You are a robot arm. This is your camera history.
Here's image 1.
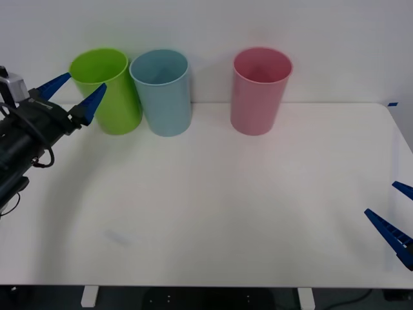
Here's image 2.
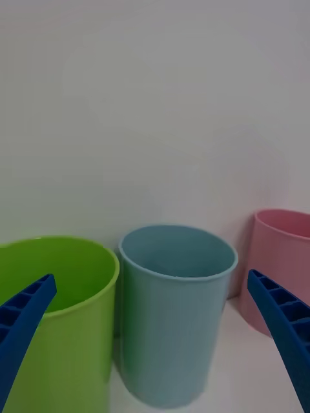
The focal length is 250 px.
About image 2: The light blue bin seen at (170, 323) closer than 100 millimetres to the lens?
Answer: Nope
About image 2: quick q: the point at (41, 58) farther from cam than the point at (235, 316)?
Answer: Nope
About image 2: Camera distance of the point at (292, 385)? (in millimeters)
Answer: About 412 millimetres
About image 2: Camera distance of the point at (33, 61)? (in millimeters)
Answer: About 297 millimetres
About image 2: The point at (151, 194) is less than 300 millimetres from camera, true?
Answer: Nope
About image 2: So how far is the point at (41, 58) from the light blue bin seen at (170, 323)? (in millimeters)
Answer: About 356 millimetres
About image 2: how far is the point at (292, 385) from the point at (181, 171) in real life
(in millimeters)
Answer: About 397 millimetres
